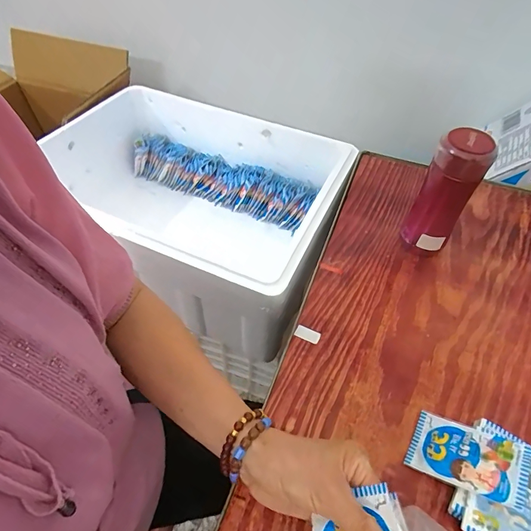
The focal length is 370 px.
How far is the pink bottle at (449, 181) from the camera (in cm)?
51.9
